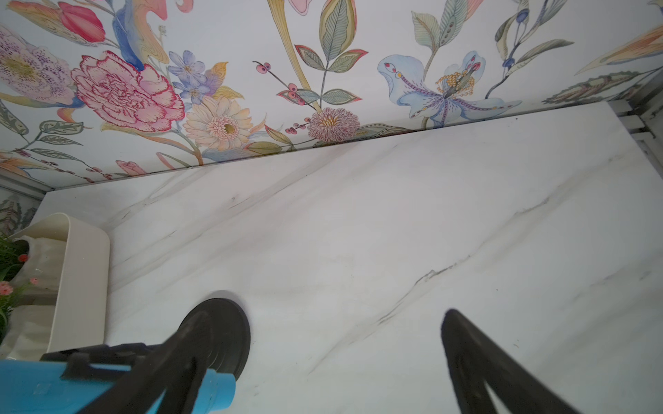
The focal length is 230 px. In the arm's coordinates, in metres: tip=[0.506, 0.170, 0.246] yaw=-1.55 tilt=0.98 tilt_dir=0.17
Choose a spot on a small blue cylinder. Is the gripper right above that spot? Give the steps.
Small blue cylinder: at (47, 395)
Going straight down, the gripper lands at: (365, 333)
Gap right in the picture ≈ -0.165 m
Gap up in the picture ≈ -0.032 m
Picture right, in the arm's axes = (cos(yaw), sin(yaw)) = (cos(-1.55), sin(-1.55)) = (0.021, -1.000)
Picture up, in the arm's axes = (-sin(yaw), cos(yaw)) = (1.000, 0.021)
Move = gap right × picture right + gap up × picture up = -0.165 × (0.021, -1.000) + (-0.032) × (1.000, 0.021) = (-0.035, 0.164) m
Target = tip + move = (0.506, 0.170) + (-0.035, 0.164) = (0.471, 0.334) m
Distance to move = √((-0.035)² + 0.164²) = 0.168 m
Lined up (within 0.02 m)? 0.168 ≥ 0.02, so no
